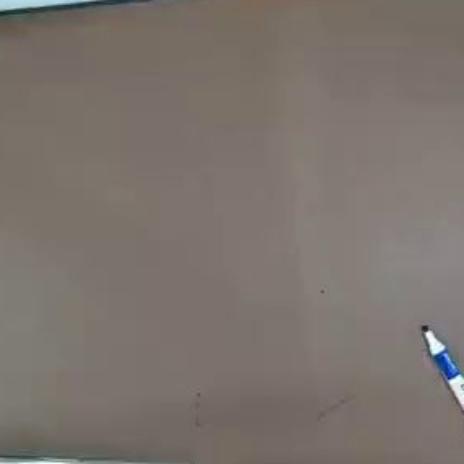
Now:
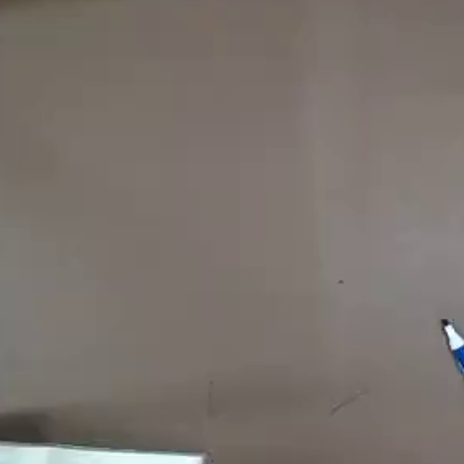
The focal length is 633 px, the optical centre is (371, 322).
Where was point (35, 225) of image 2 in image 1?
[22, 245]
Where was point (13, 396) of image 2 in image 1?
[5, 412]
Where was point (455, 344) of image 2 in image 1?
[435, 349]
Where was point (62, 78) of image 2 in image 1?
[45, 102]
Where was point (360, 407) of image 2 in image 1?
[344, 414]
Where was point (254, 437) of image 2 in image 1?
[241, 446]
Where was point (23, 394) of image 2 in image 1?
[14, 411]
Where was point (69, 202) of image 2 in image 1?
[55, 222]
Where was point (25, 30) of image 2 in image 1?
[8, 56]
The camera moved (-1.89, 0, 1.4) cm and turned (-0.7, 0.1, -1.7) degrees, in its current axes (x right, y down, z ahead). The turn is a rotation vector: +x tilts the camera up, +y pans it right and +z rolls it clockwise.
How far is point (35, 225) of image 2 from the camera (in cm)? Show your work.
In image 1: (22, 245)
Lens distortion: small
Without the rotation = (22, 245) rotated by (0.7, -0.1, 1.7) degrees = (23, 227)
Shift in x = 23 - 35 = -12 px
Pixels from centre = 23 - 371 = -348 px
Depth = (focal length * move right - pixels from centre * move ahead) / shift = (633 * (-1.89) - (-348) * 1.4) / (-12) = (-1196.37 - (-487.2)) / (-12) = -709.17 / (-12) = 59.1 cm
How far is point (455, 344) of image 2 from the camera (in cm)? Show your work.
In image 1: (435, 349)
Lens distortion: small
Without the rotation = (435, 349) rotated by (0.7, -0.1, 1.7) degrees = (433, 343)
Shift in x = 433 - 455 = -22 px
Pixels from centre = 433 - 371 = 62 px
Depth = (focal length * move right - pixels from centre * move ahead) / shift = (633 * (-1.89) - 62 * 1.4) / (-22) = (-1196.37 - 86.8) / (-22) = -1283.17 / (-22) = 58.3 cm
